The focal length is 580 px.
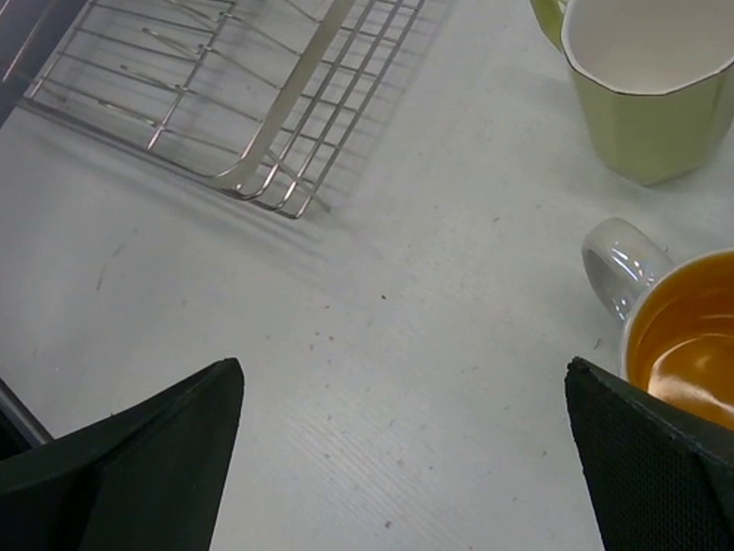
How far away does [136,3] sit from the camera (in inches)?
23.82

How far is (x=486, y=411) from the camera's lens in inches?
13.05

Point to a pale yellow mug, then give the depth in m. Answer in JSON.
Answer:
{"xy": [660, 50], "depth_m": 0.285}

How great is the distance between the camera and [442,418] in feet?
1.119

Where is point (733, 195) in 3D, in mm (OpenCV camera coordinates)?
(205, -45, 310)

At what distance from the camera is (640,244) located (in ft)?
0.735

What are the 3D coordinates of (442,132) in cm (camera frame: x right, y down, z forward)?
(5.3, -9.9, 40.3)

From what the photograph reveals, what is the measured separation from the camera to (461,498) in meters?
0.322

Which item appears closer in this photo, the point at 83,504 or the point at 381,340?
the point at 83,504

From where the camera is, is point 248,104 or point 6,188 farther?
point 6,188

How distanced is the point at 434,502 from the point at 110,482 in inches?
10.76

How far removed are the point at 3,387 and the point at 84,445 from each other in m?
0.500

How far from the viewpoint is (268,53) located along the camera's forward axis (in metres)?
0.501

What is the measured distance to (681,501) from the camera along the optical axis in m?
0.083

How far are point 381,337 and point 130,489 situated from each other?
0.287 metres

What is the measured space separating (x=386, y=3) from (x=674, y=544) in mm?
457

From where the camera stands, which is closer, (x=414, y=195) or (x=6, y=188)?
(x=414, y=195)

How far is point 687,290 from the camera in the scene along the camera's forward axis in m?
0.217
